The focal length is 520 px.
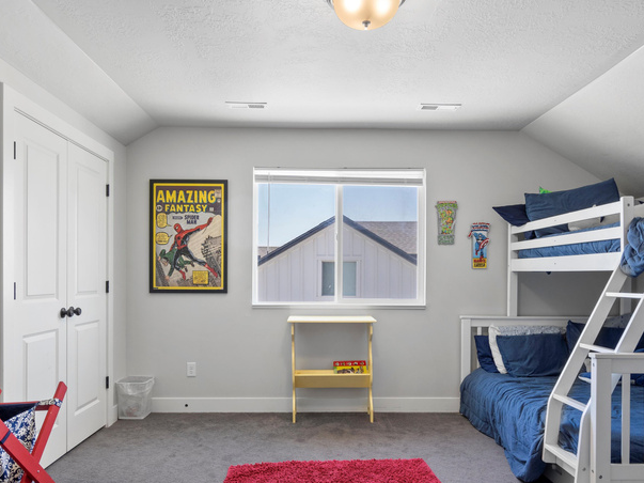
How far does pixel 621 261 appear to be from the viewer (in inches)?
108

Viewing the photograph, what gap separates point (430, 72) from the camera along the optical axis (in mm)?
3081

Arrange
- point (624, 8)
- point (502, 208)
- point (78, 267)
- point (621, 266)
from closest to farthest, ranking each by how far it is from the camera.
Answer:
point (624, 8) < point (621, 266) < point (78, 267) < point (502, 208)

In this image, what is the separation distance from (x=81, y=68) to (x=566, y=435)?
323cm

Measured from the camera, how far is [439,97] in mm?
3526

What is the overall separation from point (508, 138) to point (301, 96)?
1873 millimetres

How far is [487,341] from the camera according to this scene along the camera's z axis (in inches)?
158

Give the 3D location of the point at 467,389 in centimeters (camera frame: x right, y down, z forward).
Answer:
(113, 116, 397)

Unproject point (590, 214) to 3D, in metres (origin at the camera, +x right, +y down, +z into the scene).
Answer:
(1.61, -0.16, 3.11)

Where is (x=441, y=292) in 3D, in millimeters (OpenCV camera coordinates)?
(986, 424, 4237)

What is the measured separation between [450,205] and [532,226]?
0.68m

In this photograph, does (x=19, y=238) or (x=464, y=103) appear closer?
(x=19, y=238)

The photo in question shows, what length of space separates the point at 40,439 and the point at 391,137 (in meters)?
3.28

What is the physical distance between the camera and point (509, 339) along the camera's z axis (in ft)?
12.9

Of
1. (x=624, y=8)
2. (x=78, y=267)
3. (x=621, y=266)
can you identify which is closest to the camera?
(x=624, y=8)

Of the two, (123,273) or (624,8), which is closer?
(624,8)

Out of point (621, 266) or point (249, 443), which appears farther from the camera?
point (249, 443)

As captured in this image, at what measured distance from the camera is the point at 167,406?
409cm

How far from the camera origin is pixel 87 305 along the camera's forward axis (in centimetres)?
346

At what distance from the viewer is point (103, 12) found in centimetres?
240

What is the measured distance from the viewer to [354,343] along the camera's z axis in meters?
4.19

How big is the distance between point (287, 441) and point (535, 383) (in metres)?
1.75

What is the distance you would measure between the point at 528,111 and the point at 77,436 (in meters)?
3.81
